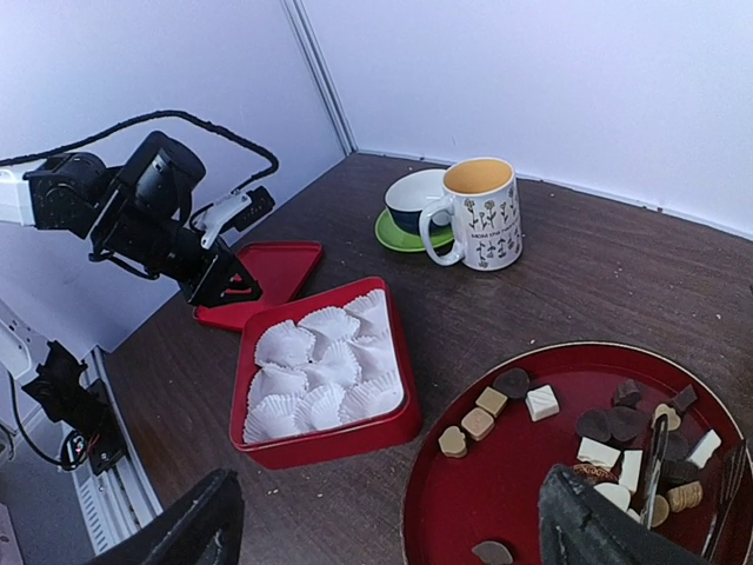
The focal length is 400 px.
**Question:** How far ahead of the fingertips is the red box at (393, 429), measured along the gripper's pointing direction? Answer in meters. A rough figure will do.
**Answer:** Approx. 0.20 m.

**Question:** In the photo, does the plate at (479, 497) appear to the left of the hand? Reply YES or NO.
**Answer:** NO

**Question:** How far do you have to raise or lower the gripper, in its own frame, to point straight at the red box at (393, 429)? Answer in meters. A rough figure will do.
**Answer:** Go 0.17 m down.

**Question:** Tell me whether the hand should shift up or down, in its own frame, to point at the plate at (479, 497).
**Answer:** It's down in the gripper's frame.

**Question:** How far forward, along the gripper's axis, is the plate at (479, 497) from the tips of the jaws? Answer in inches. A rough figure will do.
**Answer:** Estimated 5 in.

